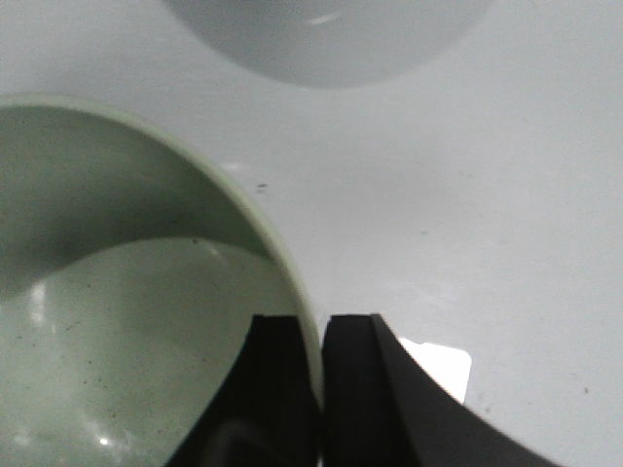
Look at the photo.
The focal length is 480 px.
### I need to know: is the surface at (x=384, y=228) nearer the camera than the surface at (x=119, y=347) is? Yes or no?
no

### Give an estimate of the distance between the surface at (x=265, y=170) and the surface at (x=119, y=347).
0.093 m

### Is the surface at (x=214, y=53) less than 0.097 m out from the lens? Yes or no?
no

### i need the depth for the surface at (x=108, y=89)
0.213 m

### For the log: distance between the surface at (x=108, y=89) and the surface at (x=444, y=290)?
0.172 m

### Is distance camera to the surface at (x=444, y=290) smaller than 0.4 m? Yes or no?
yes

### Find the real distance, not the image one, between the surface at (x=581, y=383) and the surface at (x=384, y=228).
0.108 m

